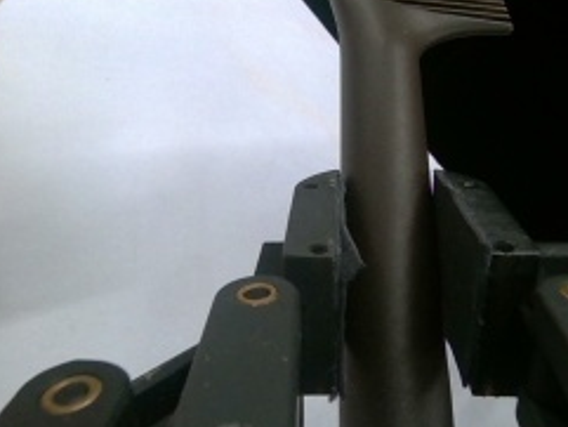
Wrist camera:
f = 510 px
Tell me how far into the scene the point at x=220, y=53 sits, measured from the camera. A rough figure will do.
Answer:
Approx. 12 in.
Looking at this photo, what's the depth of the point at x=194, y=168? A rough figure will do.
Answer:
Approx. 9 in.
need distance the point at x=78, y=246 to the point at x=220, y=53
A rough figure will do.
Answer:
Approx. 7 in.
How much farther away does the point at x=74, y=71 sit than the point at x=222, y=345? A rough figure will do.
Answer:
Approx. 7 in.
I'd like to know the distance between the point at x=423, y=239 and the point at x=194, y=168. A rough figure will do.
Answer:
Approx. 6 in.
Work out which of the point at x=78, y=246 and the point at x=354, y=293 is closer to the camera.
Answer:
The point at x=354, y=293.
